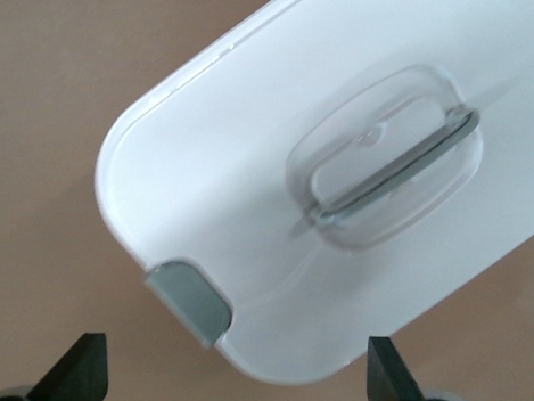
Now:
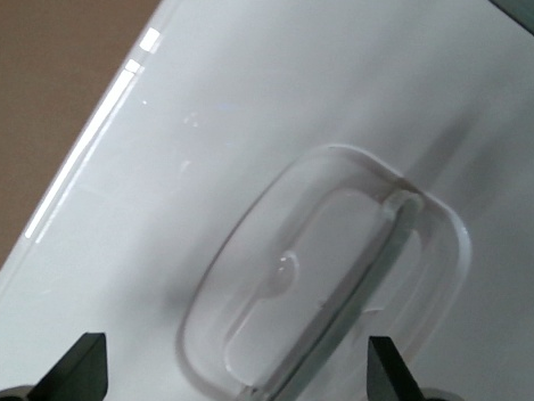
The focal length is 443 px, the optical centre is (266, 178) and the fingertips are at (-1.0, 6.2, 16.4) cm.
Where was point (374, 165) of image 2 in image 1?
[450, 90]
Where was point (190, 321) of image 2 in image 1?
[300, 145]
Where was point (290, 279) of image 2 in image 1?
[376, 140]
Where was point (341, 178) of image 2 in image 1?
[427, 90]
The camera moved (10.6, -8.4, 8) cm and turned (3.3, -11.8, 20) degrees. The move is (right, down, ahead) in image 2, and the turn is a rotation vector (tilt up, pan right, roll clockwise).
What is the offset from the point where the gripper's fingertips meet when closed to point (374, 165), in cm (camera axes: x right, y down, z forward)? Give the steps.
Match in image 1: (450, 90)
Lens distortion: small
Corrected for the turn = (450, 90) rotated by (-3.3, 11.8, -20) degrees = (520, 29)
Parallax in x = 520 - 374 = 146 px
Pixels from centre = 520 - 266 = 254 px
Depth = (focal length × move right - pixels from centre × move ahead) / parallax = (443 × 10.6 - 254 × 8) / 146 = (4695.8 - 2032) / 146 = 2663.8 / 146 = 18.2 cm
Right of the camera = (x - centre x) × depth / focal length = (374 - 266) × 18.2 / 443 = 4.4 cm
Down from the camera = (y - centre y) × depth / focal length = (165 - 178) × 18.2 / 443 = -0.5 cm
Offset = (right, down, depth) - fingertips = (4.4, -0.5, 18.2) - (-1.0, 6.2, 16.4) = (5.4, -6.7, 1.8) cm
Between the fingers? no
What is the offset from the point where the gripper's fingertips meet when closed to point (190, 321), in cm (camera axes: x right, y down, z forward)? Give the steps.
Match in image 1: (300, 145)
Lens distortion: small
Corrected for the turn = (300, 145) rotated by (-3.3, 11.8, -20) degrees = (383, 143)
Parallax in x = 383 - 190 = 193 px
Pixels from centre = 383 - 266 = 117 px
Depth = (focal length × move right - pixels from centre × move ahead) / parallax = (443 × 10.6 - 117 × 8) / 193 = (4695.8 - 936) / 193 = 3759.8 / 193 = 19.5 cm
Right of the camera = (x - centre x) × depth / focal length = (190 - 266) × 19.5 / 443 = -3.3 cm
Down from the camera = (y - centre y) × depth / focal length = (321 - 178) × 19.5 / 443 = 6.3 cm
Offset = (right, down, depth) - fingertips = (-3.3, 6.3, 19.5) - (-1.0, 6.2, 16.4) = (-2.3, 0.1, 3.1) cm
Between the fingers? no
